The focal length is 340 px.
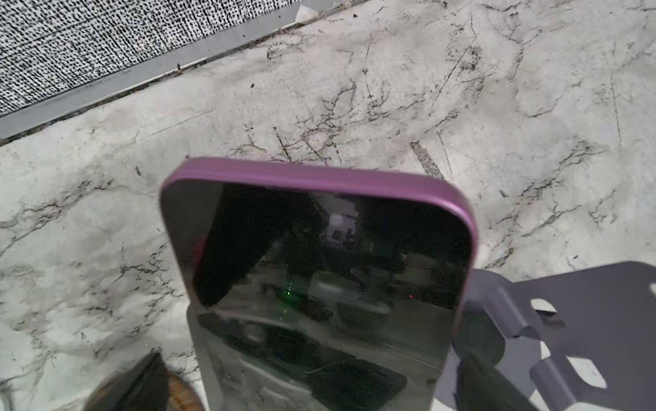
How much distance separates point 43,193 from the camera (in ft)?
0.847

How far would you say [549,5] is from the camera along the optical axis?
27.9 cm

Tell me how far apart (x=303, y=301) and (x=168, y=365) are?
7.71 inches

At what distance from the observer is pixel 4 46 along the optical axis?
24.6 centimetres

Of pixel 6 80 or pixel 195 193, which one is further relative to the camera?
pixel 6 80

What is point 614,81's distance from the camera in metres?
0.265

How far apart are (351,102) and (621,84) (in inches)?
8.12

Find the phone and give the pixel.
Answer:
(319, 258)

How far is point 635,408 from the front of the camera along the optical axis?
0.492 feet

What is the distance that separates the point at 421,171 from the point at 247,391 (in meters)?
0.185

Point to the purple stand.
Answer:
(653,351)

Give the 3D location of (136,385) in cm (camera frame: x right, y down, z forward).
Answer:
(-4.6, 4.0, 8.1)

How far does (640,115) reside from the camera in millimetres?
259

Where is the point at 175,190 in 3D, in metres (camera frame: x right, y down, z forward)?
(-0.034, -0.003, 0.072)

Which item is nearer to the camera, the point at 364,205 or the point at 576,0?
the point at 364,205

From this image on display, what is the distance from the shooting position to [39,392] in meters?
0.231

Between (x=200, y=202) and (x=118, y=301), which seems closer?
(x=200, y=202)

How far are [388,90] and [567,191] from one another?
0.146 meters

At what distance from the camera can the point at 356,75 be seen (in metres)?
0.271
